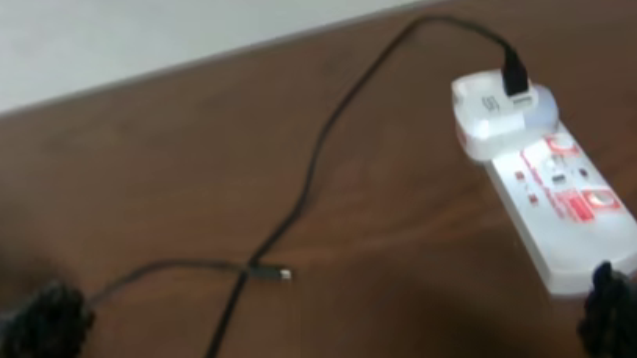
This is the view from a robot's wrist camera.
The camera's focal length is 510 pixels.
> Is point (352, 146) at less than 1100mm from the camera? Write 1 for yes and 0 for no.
1
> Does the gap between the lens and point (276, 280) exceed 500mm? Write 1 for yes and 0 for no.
0
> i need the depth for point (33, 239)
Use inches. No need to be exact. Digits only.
19
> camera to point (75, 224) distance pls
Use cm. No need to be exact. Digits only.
47
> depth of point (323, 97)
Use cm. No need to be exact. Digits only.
51
